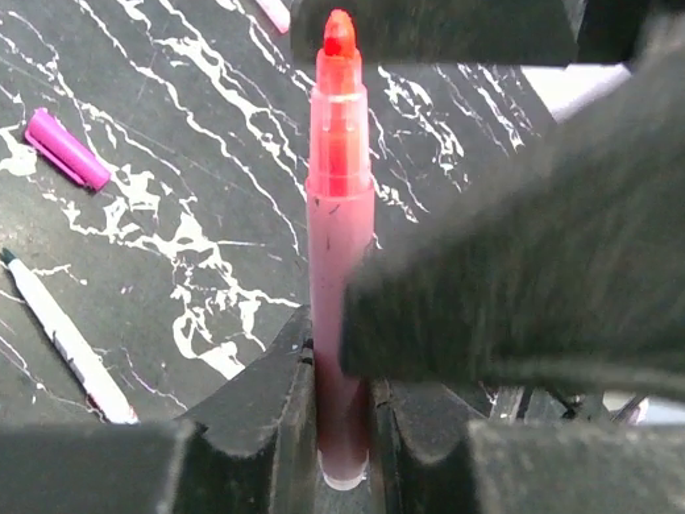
**Depth estimate for point (36,141), please. I need it in inches. Roughly is fine. Leave out the unit.**
10

**how much further back is point (430,103) compared to point (249,421)
I need it in inches. Roughly is fine. Leave out the unit.**
16

**Using depth, how far is point (161,8) from point (36,141) in inches? Roughly is fine. Leave out the unit.**
5

**Note to self: check how much farther point (161,8) is from the camera than point (240,435). I need it in inches. Roughly is fine. Leave out the unit.**
10

**I need to know if point (336,37) is closer than 1.6 inches to the camera.**
no

**I want to know how far point (249,421) is from point (336,37). I need it in inches. Roughly is fine. Leave out the unit.**
2

**Tell me the distance between point (278,494) and point (430,103). I need it in inches. Roughly is fine. Leave out the unit.**
19

